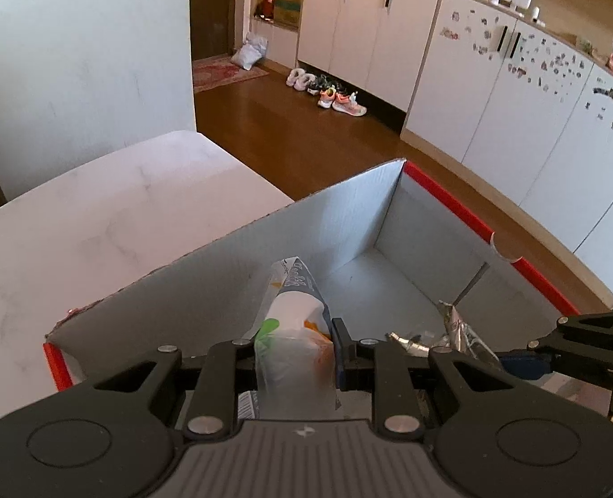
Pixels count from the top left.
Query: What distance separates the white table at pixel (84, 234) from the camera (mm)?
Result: Depth: 333 mm.
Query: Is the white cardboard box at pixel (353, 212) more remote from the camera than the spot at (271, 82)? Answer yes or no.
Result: no
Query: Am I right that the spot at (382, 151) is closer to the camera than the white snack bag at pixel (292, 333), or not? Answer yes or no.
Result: no
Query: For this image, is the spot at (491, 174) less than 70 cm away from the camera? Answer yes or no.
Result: no
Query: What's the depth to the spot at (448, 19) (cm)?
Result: 129.0 cm.
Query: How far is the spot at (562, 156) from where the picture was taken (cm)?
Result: That's 122.7 cm.
